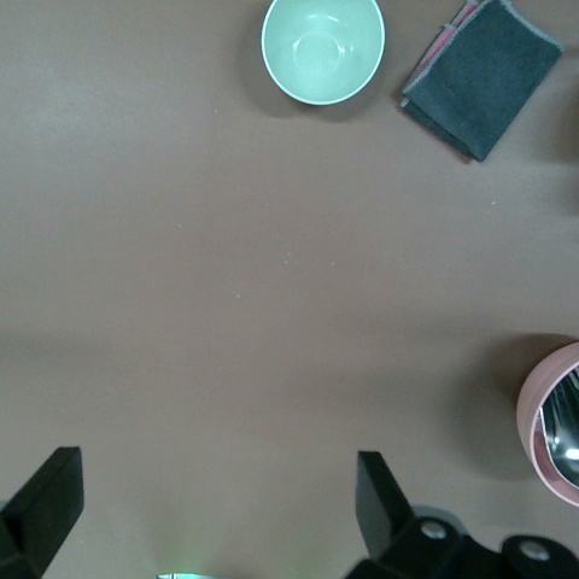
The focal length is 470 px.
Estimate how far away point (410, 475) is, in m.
0.599
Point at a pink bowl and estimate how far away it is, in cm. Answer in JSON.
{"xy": [549, 373], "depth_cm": 49.8}
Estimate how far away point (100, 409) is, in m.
0.593
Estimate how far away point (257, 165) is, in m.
0.526
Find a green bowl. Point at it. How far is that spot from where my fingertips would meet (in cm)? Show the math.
Where the fingertips would meet: pixel (223, 461), depth ≈ 16.4 cm
Green bowl: pixel (321, 45), depth ≈ 48.6 cm
Ahead = object depth - fingertip depth = 48.6 - 16.4 = 32.2 cm
Right of the fingertips ≈ 8.2 cm
Down from the fingertips ≈ -31.8 cm
Distance = √(ahead² + right² + down²) = √(32.2² + 8.2² + (-31.8)²) = 46.0 cm
